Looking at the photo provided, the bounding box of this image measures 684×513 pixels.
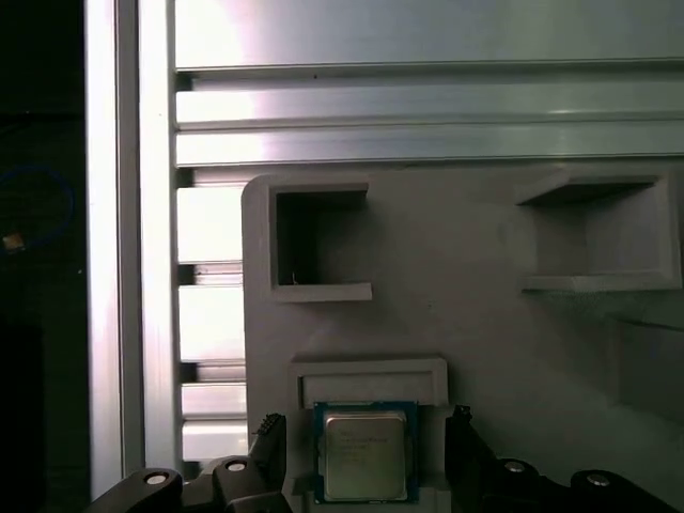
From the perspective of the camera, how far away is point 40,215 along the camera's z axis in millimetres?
1028

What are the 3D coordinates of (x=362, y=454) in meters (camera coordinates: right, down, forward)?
(0.008, 0.069, 0.150)

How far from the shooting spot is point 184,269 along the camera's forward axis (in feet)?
0.58

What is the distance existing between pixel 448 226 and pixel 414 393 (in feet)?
0.21

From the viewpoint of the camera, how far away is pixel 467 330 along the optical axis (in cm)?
16.5

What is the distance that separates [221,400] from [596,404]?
14.9 centimetres

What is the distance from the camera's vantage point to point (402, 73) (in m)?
0.17

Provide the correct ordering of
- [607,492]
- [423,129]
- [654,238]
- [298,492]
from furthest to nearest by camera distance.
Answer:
[423,129], [298,492], [654,238], [607,492]

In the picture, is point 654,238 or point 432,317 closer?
point 654,238

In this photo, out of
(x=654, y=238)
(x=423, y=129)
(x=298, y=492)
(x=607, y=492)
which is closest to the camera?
(x=607, y=492)

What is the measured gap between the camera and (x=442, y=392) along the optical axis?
6.07 inches

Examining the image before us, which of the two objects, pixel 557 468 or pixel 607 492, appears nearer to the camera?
pixel 607 492

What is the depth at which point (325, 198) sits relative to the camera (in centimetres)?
14.2

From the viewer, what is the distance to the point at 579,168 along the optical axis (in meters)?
0.17

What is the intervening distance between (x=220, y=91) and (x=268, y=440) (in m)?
0.14

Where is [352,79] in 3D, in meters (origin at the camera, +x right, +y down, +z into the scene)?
(0.005, -0.076, 0.176)

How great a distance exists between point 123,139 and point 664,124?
22.5 cm

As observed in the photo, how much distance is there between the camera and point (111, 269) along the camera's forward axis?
17.3 cm

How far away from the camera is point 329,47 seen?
175mm

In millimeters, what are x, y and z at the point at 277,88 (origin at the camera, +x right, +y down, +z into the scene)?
(-26, -73, 177)

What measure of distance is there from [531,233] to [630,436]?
3.48 inches

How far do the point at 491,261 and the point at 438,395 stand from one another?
5.6cm

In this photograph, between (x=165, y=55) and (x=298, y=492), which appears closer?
(x=298, y=492)
